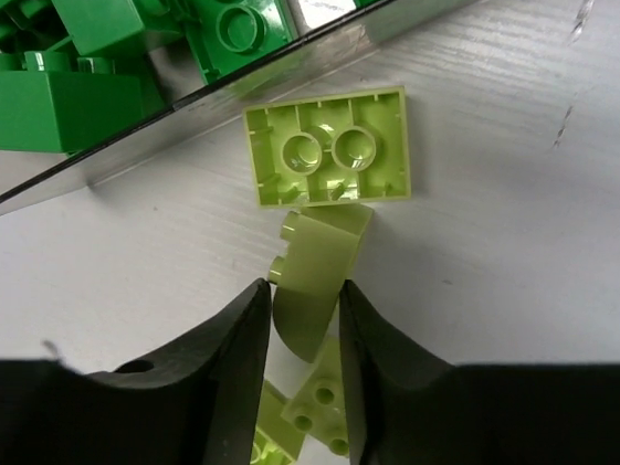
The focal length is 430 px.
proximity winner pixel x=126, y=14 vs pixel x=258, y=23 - pixel x=126, y=14
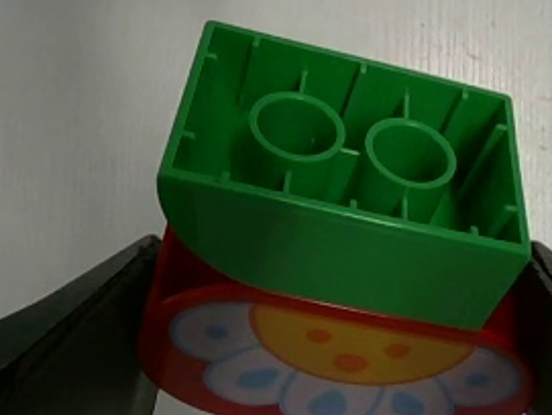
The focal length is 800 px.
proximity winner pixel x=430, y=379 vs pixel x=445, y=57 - pixel x=430, y=379
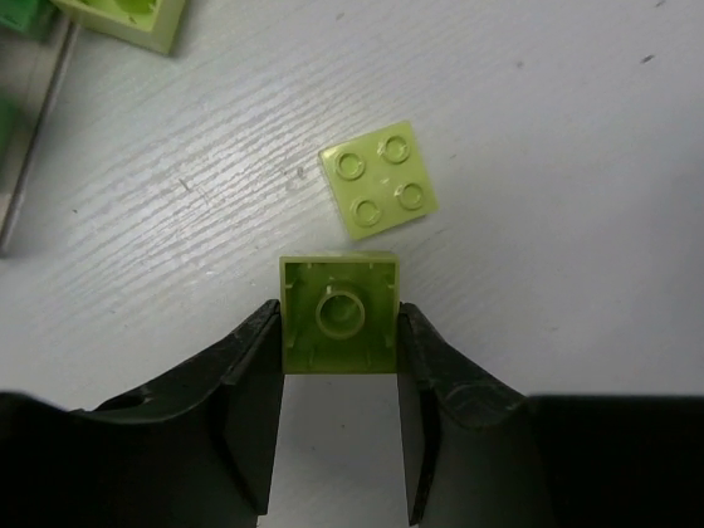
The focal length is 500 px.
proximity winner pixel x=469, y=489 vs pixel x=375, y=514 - pixel x=469, y=489
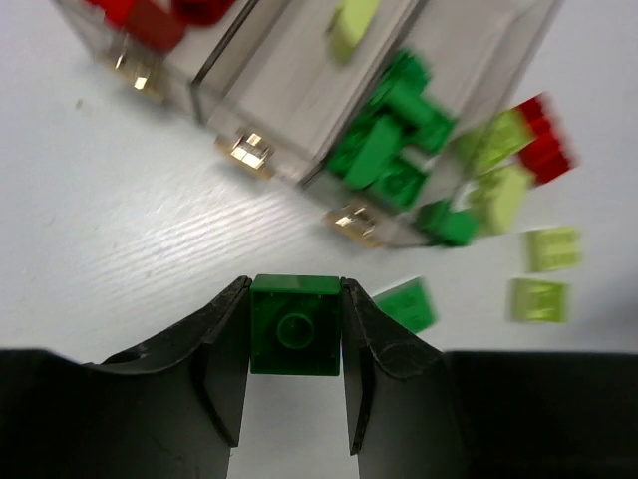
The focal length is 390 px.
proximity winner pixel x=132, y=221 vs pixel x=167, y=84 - pixel x=167, y=84
